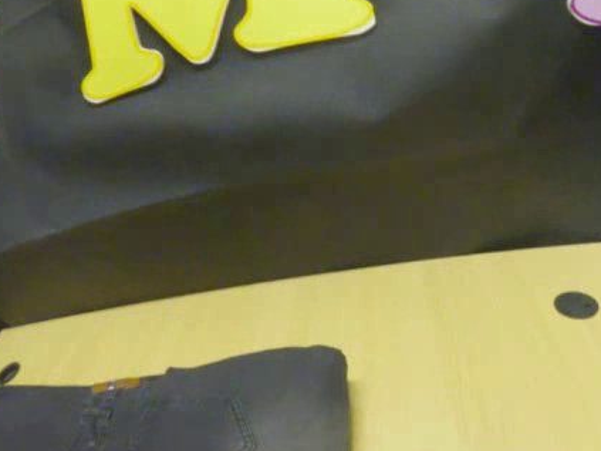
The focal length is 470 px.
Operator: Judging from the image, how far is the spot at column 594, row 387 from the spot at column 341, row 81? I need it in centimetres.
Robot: ~46.7 centimetres.
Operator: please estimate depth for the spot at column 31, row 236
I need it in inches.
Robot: ~25.8 inches.
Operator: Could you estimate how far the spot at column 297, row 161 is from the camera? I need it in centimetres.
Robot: ~57.3 centimetres.
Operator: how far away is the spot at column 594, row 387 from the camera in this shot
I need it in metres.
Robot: ~0.344 metres.
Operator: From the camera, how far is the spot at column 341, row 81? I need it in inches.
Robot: ~20.4 inches.
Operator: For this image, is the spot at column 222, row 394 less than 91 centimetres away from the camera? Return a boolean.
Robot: True
